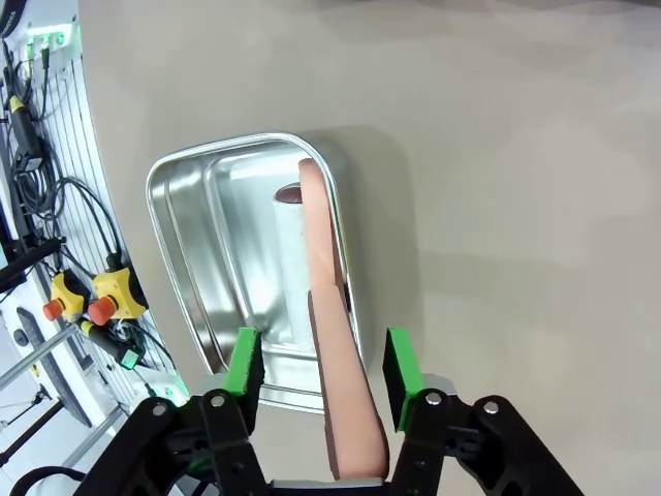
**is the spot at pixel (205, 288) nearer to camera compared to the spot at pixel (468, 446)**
No.

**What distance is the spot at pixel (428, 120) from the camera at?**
7.8 inches.

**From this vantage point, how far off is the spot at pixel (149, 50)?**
9.4 inches.

